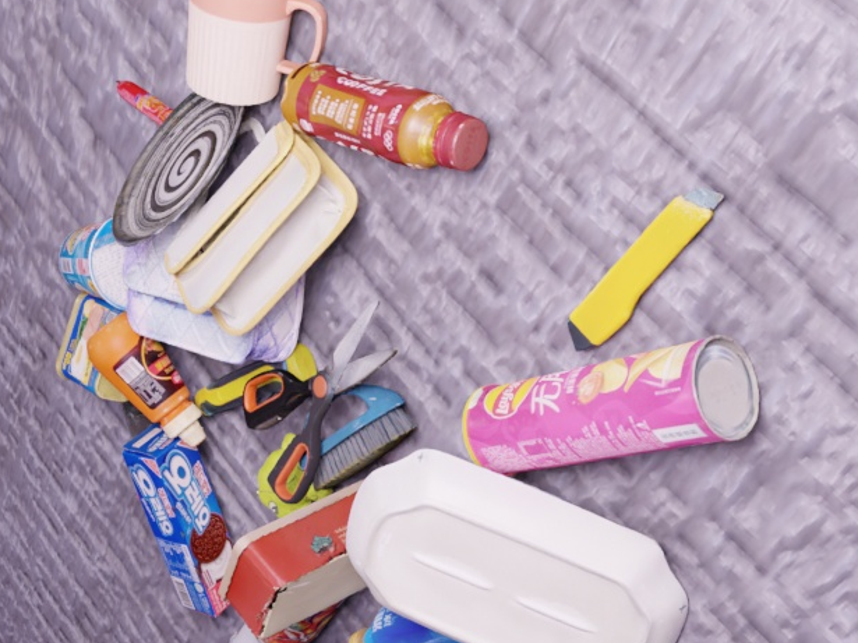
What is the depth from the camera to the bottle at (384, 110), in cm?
97.1
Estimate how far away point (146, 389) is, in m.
1.231
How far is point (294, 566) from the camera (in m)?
1.077
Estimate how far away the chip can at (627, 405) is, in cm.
90.0
